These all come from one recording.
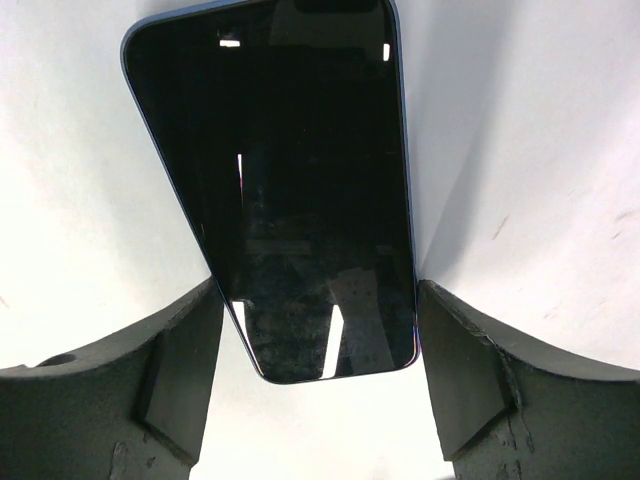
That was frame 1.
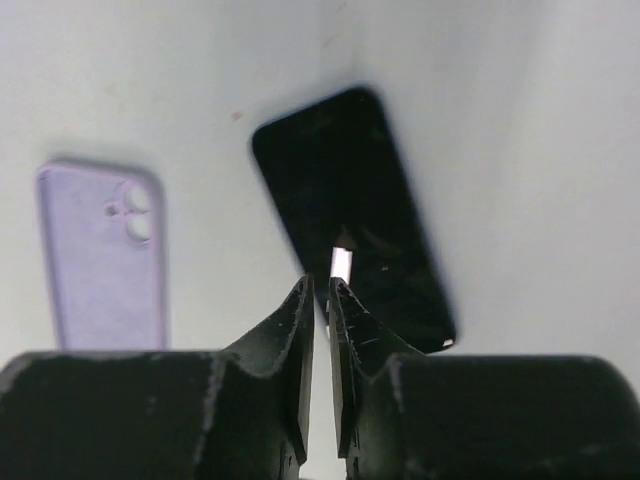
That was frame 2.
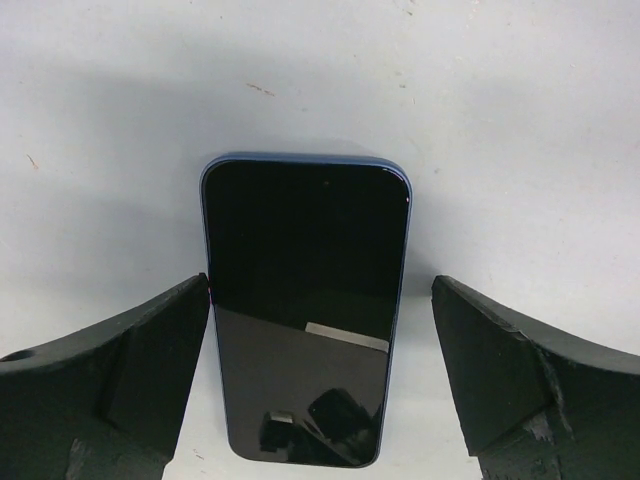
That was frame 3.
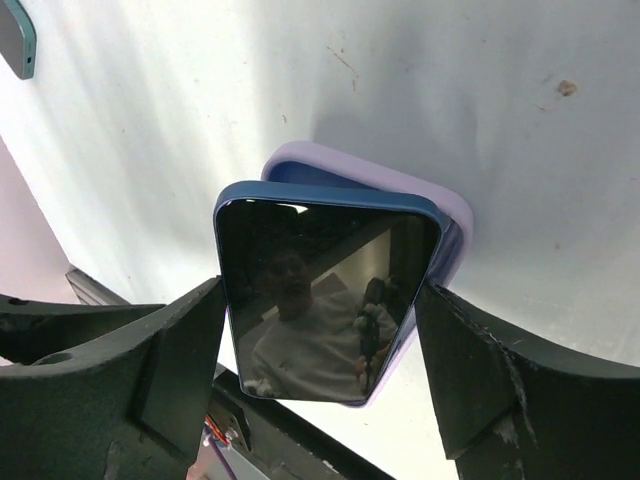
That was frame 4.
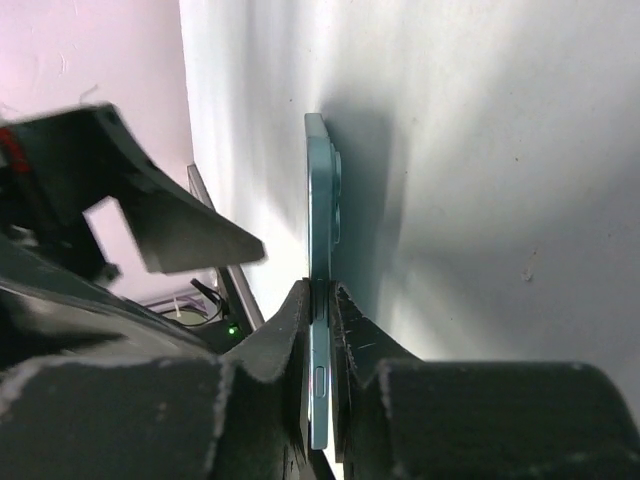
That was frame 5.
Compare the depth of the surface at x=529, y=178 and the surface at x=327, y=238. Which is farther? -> surface at x=327, y=238
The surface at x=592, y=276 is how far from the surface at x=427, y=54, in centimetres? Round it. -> 7
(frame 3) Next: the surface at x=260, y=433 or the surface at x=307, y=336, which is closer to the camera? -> surface at x=307, y=336
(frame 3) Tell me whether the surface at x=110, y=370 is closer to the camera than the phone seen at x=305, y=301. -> yes
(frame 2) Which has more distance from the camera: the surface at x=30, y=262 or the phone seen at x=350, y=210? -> surface at x=30, y=262
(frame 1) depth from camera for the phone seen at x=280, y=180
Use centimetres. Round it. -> 12
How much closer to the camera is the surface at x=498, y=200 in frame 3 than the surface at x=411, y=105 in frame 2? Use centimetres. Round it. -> 5
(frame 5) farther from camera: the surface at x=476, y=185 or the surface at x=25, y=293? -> surface at x=25, y=293
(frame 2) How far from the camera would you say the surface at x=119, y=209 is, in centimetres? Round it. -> 23
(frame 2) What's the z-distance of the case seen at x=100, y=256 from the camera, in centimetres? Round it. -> 25
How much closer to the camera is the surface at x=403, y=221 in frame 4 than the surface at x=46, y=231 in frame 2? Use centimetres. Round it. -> 13
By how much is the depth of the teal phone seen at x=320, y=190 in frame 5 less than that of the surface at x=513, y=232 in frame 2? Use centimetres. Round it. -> 8
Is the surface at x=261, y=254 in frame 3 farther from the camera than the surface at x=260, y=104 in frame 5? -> no
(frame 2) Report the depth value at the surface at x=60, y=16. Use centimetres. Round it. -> 20
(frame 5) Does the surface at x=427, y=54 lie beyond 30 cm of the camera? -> no
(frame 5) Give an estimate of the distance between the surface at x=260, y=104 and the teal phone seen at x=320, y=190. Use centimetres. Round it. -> 15
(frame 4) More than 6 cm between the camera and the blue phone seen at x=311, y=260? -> yes
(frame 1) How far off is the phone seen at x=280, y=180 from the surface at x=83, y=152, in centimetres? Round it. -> 7
